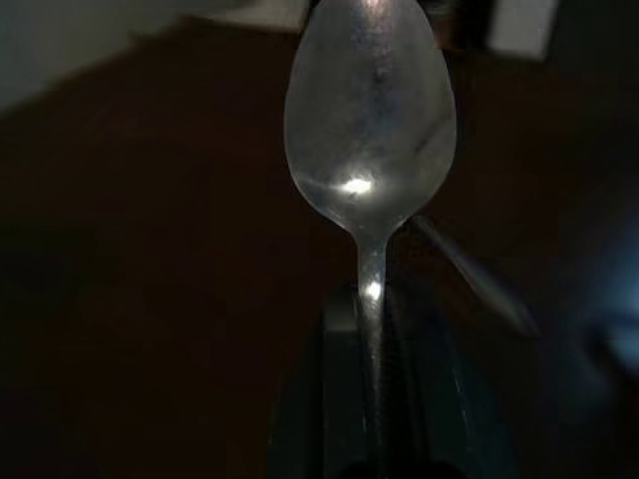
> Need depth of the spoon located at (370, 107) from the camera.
around 11.4 cm
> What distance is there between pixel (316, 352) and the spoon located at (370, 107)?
around 5.5 cm
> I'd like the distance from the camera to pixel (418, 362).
around 7.9 cm
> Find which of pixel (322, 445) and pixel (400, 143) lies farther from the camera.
pixel (400, 143)
